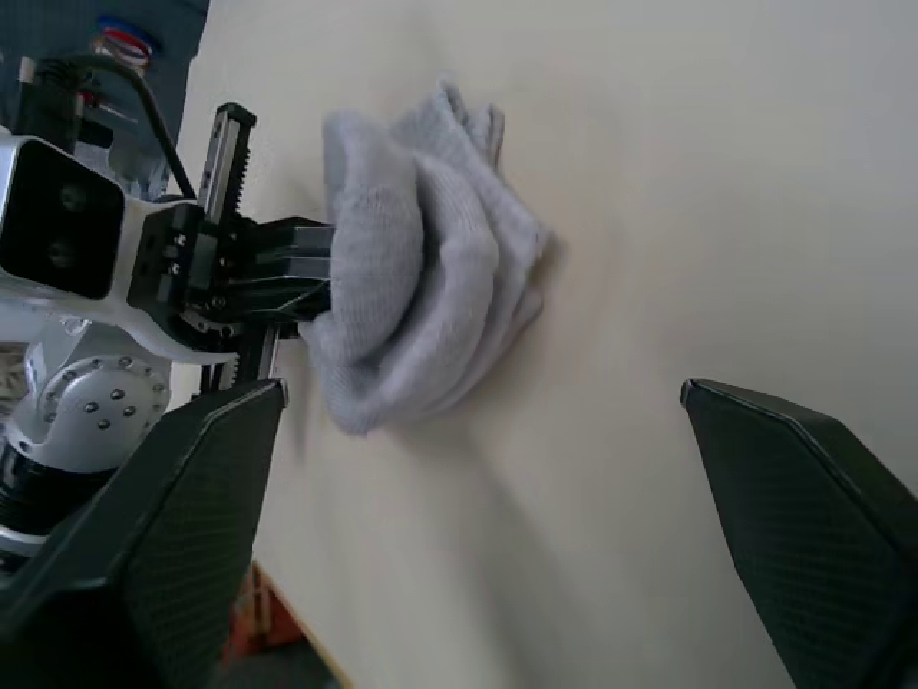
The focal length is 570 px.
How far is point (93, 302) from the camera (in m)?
0.19
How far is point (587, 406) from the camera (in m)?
0.13
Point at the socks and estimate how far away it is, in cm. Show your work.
Location: (416, 315)
Endpoints: (331, 279), (537, 219)
Size in the image = sqrt((537 - 331)**2 + (279 - 219)**2) = 215 px
True size ~ 5.6 cm
Depth = focal length * true size / size in the image = 570 * 5.6 / 215 = 14.8 cm
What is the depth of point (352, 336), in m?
0.15
